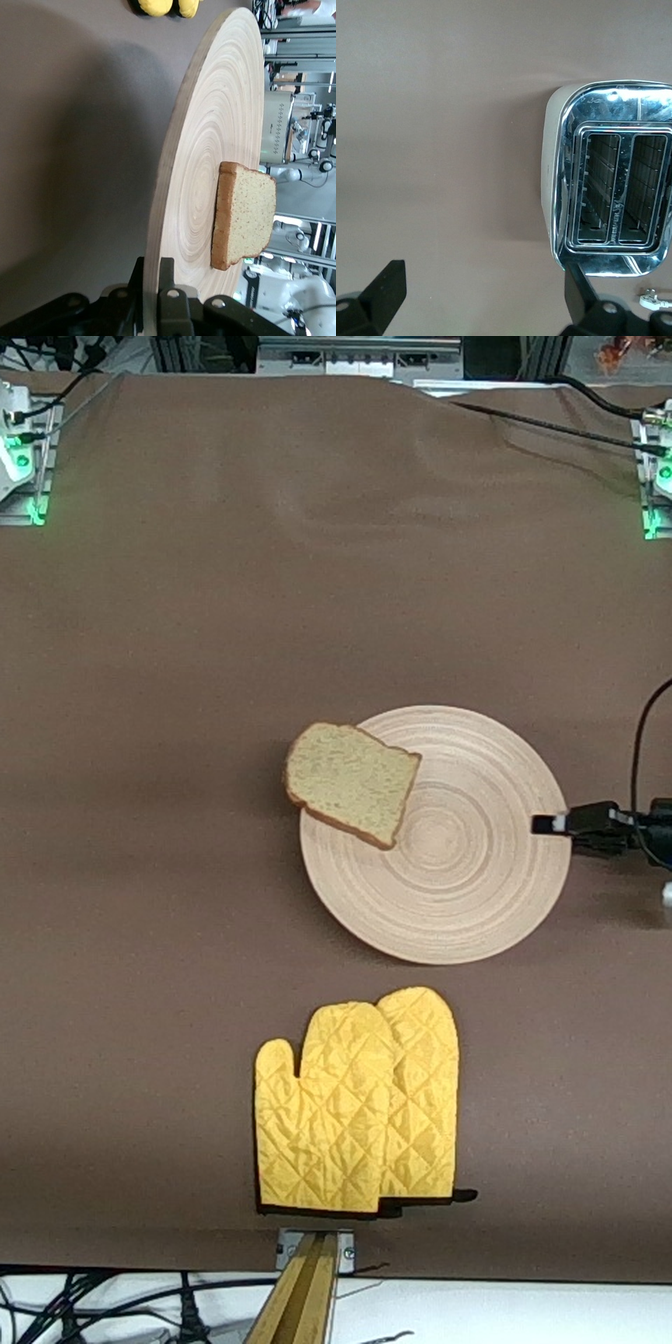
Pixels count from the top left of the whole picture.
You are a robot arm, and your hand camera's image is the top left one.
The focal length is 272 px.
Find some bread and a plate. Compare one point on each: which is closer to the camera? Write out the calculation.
Bread: pixel (246, 210), depth ≈ 31.5 cm
Plate: pixel (204, 176), depth ≈ 25.8 cm
Compare the depths: 25.8 < 31.5
Answer: plate
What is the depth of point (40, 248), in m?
0.169
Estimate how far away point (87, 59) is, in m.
0.189
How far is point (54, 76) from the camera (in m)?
0.164
